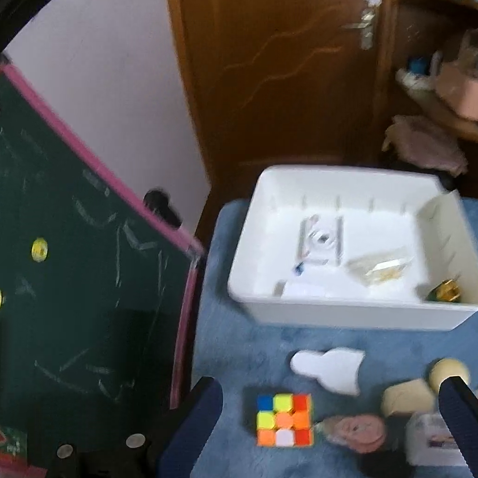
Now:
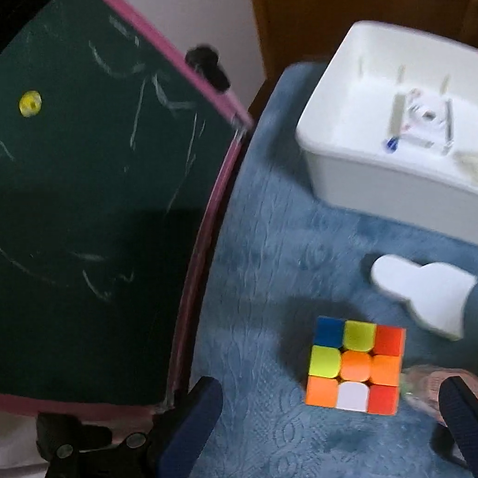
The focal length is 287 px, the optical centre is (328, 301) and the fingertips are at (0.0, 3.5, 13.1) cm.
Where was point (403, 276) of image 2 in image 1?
[312, 363]
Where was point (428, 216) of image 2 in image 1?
[323, 320]
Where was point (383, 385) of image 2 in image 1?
[301, 428]
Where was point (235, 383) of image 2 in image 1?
[220, 445]
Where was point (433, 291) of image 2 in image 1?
[333, 368]
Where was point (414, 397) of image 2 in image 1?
[333, 437]
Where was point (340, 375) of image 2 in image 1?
[275, 426]
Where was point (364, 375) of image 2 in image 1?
[290, 424]
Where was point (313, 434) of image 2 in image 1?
[274, 471]
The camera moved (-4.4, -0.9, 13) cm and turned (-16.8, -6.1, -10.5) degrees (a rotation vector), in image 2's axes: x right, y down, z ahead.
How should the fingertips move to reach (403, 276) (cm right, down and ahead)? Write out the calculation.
In image 1: (312, 363)
Lens distortion: small
Without the rotation = (312, 363) rotated by (16.8, 6.1, 10.5) degrees = (339, 277)
Shift in x = 339 − 403 = -64 px
Pixels from centre = 339 − 328 = 11 px
Depth = (focal length × move right − pixels from centre × move ahead) / shift = (287 × (-4.4) − 11 × 13) / (-64) = (-1262.8 − 143) / (-64) = -1405.8 / (-64) = 22.0 cm
Right of the camera ≈ 5.9 cm
Down from the camera ≈ -1.9 cm
Offset = (right, down, depth) − fingertips = (5.9, -1.9, 22.0) − (0.0, 3.5, 13.1) = (5.9, -5.4, 8.9) cm
Between the fingers? no
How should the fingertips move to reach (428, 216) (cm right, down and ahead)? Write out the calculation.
In image 1: (323, 320)
Lens distortion: too large to triangulate
Depth ≈ 21.6 cm
Right of the camera ≈ 8.2 cm
Down from the camera ≈ -6.9 cm
Offset = (right, down, depth) − fingertips = (8.2, -6.9, 21.6) − (0.0, 3.5, 13.1) = (8.2, -10.4, 8.5) cm
Between the fingers? no
